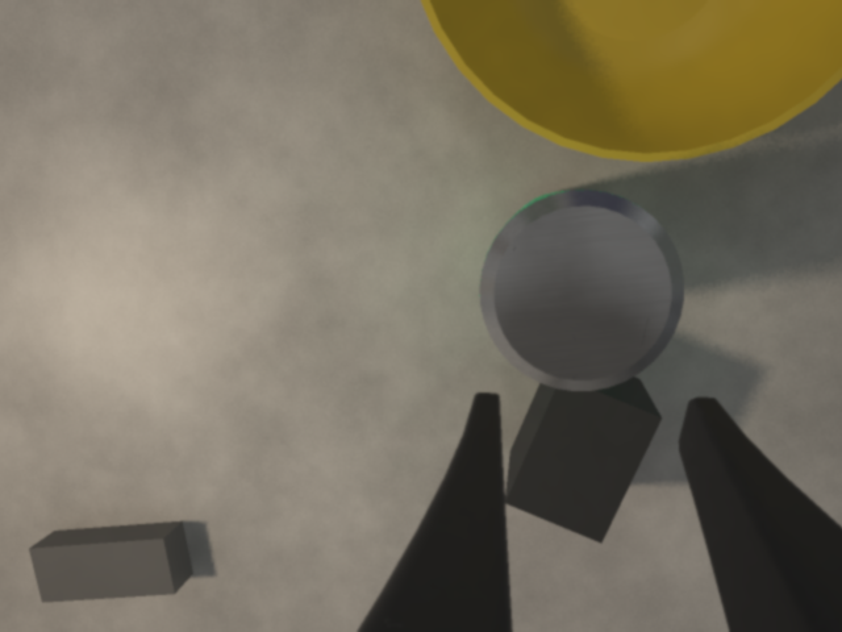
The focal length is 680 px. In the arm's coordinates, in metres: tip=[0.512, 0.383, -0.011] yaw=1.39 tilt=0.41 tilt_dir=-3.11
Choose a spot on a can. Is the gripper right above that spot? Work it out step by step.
Can: pixel (582, 290)
Spot straight below the gripper: (574, 350)
Offset right in the image ≈ 0.001 m
Offset up in the image ≈ 0.015 m
Image right, in the arm's axes = (cos(yaw), sin(yaw)) = (cos(1.39), sin(1.39)) = (0.180, 0.984)
Image up, in the arm's axes = (-sin(yaw), cos(yaw)) = (-0.984, 0.180)
Move = offset right · image right + offset up · image up = 0.001 · (0.180, 0.984) + 0.015 · (-0.984, 0.180) = (-0.015, 0.004) m
New position = tip + move = (0.512, 0.383) + (-0.015, 0.004) = (0.497, 0.387) m
Length of the move = √((-0.015)² + 0.004²) = 0.016 m
Lined up (within 0.02 m)? 0.016 < 0.02, so yes
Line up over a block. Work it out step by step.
Block: pixel (580, 454)
Spot straight below the gripper: (574, 350)
Offset right in the image ≈ 0.010 m
Offset up in the image ≈ -0.059 m
Image right, in the arm's axes = (cos(yaw), sin(yaw)) = (cos(1.39), sin(1.39)) = (0.180, 0.984)
Image up, in the arm's axes = (-sin(yaw), cos(yaw)) = (-0.984, 0.180)
Move = offset right · image right + offset up · image up = 0.010 · (0.180, 0.984) + (-0.059) · (-0.984, 0.180) = (0.060, -0.001) m
New position = tip + move = (0.512, 0.383) + (0.060, -0.001) = (0.572, 0.382) m
Length of the move = √(0.060² + (-0.001)²) = 0.060 m
Lined up before the move (within 0.02 m)? 0.060 ≥ 0.02, so no
